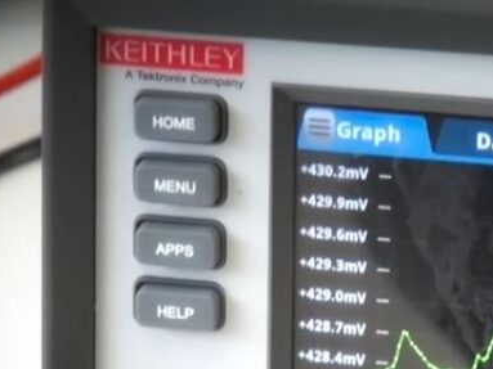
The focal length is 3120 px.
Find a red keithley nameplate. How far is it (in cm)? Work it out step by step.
Location: (171, 53)
Endpoints: (99, 48), (242, 59)
Size in pixels = √((242 − 99)² + (59 − 48)²) = 143 px
Actual size ≈ 2.1 cm
Distance = focal length × actual size / size in pixels = 3120 × 2.1 / 143 = 45.8 cm
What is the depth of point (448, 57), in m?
0.443
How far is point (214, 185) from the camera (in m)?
0.448
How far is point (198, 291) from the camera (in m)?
0.451
